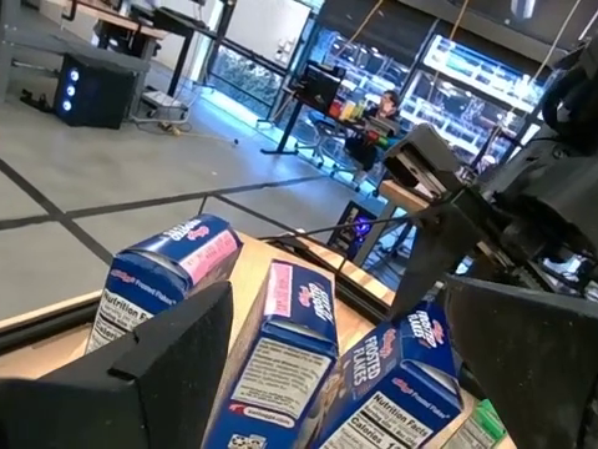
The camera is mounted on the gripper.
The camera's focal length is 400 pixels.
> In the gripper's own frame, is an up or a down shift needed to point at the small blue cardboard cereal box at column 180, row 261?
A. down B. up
A. down
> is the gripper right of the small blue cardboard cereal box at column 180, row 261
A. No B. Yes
B. Yes
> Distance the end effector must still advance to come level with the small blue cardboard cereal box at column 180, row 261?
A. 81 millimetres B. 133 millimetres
A. 81 millimetres
